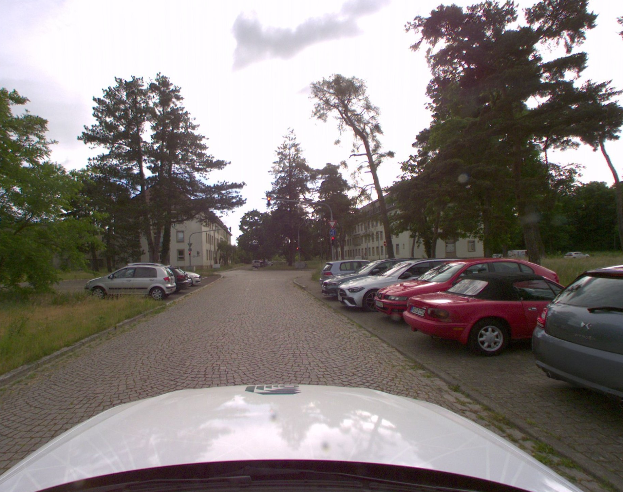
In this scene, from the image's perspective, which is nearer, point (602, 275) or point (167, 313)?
point (602, 275)

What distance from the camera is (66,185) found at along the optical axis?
10.7 metres

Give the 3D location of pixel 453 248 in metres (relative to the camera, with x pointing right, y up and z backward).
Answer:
(27.12, -0.54, -68.76)

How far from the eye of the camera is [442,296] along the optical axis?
600 cm

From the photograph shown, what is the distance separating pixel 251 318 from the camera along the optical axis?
8.55 meters

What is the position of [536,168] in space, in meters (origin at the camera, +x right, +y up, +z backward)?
(9.72, 3.35, -16.19)

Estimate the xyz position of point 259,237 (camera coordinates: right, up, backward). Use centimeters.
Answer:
(-1155, 185, -7042)

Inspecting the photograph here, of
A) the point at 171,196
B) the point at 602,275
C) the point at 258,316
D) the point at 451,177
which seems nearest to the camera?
the point at 602,275

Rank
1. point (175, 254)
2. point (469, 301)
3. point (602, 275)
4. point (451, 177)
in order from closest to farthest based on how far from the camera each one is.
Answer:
point (602, 275) < point (469, 301) < point (451, 177) < point (175, 254)

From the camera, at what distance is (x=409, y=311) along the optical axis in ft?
20.9

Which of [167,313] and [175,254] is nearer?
[167,313]

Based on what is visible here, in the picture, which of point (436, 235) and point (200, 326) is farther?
point (436, 235)

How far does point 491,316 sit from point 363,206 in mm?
31562

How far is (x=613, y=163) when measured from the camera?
36697mm

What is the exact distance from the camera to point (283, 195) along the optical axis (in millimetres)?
55990

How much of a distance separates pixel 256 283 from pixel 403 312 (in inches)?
684

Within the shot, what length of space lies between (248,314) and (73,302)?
23.2 feet

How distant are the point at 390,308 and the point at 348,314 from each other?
65.1 inches

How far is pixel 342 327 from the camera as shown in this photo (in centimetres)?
778

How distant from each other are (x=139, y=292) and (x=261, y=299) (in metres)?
5.29

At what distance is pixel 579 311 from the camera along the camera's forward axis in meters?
3.66

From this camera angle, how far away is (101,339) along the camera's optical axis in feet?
21.5

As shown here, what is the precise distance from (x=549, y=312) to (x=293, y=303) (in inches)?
334
